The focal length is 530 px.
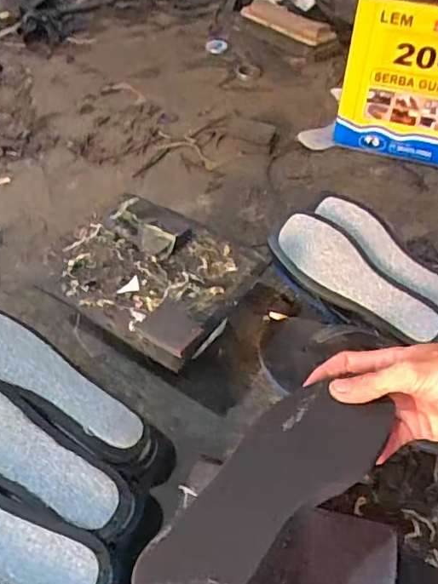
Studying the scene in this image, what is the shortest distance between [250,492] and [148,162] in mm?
652

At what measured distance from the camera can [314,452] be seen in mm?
395

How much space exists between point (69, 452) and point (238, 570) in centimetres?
22.3

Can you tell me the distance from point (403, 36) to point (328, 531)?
2.424 ft

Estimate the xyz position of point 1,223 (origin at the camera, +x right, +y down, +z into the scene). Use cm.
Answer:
(-31.8, -10.0, 79.1)

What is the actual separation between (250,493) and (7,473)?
8.80 inches

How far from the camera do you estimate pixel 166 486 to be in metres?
0.543

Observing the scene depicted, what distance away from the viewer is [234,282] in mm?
591

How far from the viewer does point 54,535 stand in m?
0.430

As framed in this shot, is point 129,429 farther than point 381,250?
No

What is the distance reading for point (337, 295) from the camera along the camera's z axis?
660mm

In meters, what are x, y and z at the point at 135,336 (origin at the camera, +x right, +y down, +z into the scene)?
(-0.084, 0.045, 0.534)

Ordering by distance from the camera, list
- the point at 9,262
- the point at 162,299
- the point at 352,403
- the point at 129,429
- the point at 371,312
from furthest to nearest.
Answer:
the point at 9,262 → the point at 371,312 → the point at 162,299 → the point at 129,429 → the point at 352,403

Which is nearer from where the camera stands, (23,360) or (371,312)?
(23,360)

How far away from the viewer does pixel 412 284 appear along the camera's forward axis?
26.47 inches

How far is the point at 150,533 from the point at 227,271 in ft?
0.927

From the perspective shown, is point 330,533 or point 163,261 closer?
point 330,533

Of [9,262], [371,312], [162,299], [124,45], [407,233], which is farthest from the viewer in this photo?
[124,45]

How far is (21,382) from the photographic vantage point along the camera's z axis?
505mm

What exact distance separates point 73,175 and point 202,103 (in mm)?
381

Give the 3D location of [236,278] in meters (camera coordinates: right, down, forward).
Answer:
(0.020, -0.015, 0.593)

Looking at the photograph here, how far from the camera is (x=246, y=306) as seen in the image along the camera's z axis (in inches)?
28.43

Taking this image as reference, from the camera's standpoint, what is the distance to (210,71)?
112.2 cm
